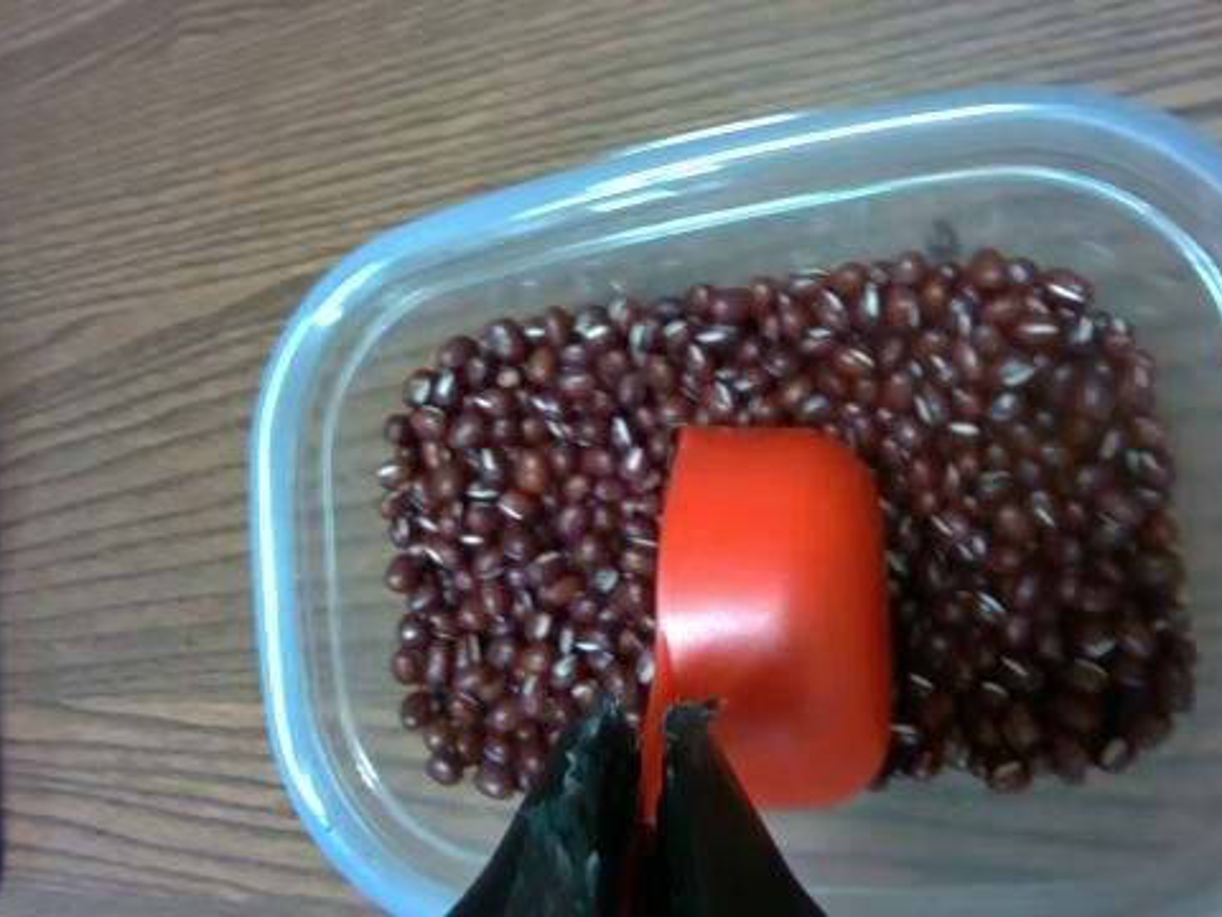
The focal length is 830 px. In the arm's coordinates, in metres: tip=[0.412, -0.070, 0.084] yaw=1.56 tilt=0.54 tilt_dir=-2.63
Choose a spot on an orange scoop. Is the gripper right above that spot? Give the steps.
Orange scoop: at (772, 574)
Going straight down, the gripper lands at: (699, 714)
Offset right in the picture ≈ 0.009 m
Offset up in the picture ≈ 0.018 m
Picture right, in the arm's axes = (cos(yaw), sin(yaw)) = (cos(1.56), sin(1.56)) = (0.011, 1.000)
Picture up, in the arm's axes = (-sin(yaw), cos(yaw)) = (-1.000, 0.011)
Move = offset right * picture right + offset up * picture up = 0.009 * (0.011, 1.000) + 0.018 * (-1.000, 0.011) = (-0.018, 0.009) m
New position = tip + move = (0.412, -0.070) + (-0.018, 0.009) = (0.394, -0.061) m
Distance to move = sqrt((-0.018)^2 + 0.009^2) = 0.02012 m
Lined up (within 0.02 m)? 0.02012 >= 0.02, so no
